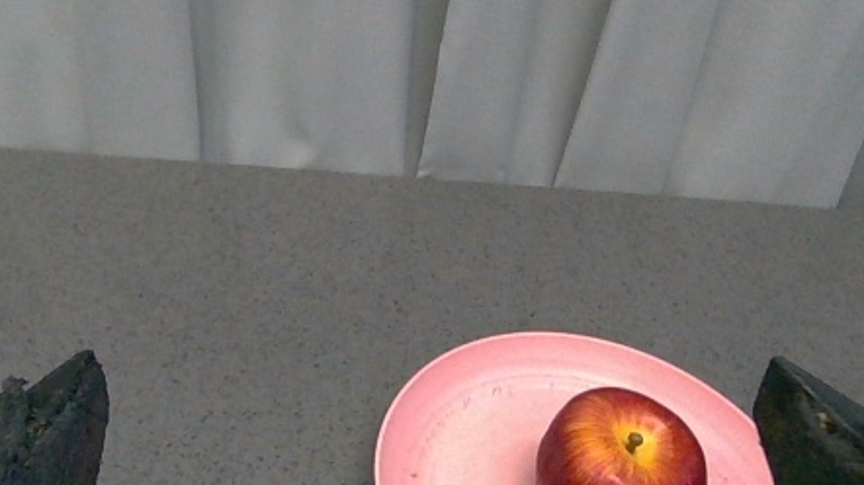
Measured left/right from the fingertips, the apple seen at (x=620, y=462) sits 4.5 inches to the right.
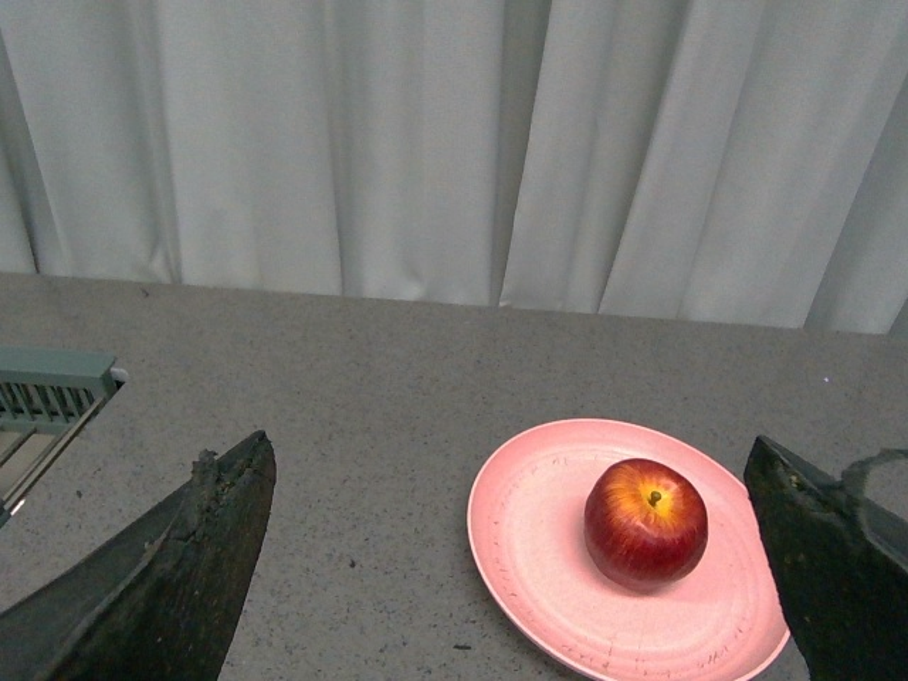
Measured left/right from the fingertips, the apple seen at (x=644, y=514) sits 4.4 inches to the right.
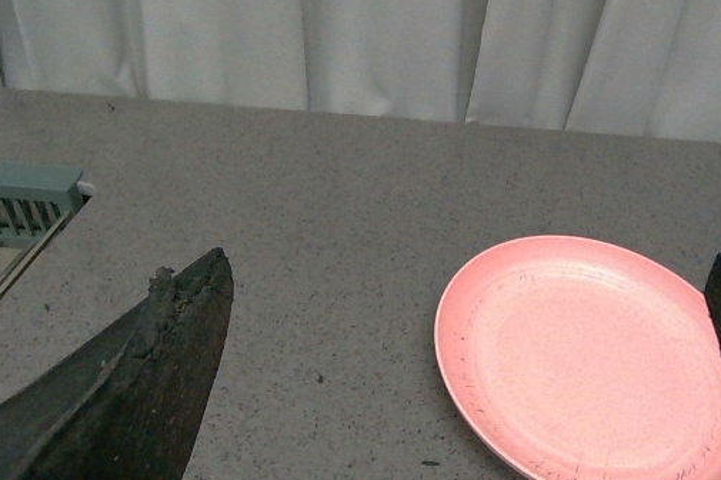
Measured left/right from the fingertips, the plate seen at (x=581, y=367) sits 4.5 inches to the right.
